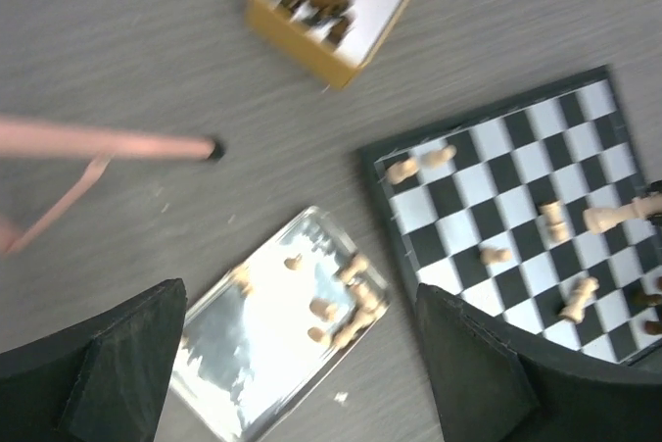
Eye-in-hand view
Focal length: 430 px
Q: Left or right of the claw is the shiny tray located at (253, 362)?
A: That's left.
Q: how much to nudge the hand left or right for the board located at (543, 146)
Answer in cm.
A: Looks like 24.7 cm right.
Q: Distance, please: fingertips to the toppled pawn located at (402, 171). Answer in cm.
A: 24.0 cm, roughly.
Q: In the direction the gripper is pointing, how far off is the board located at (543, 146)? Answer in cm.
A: Approx. 26.5 cm.
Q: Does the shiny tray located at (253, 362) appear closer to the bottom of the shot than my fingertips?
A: Yes.
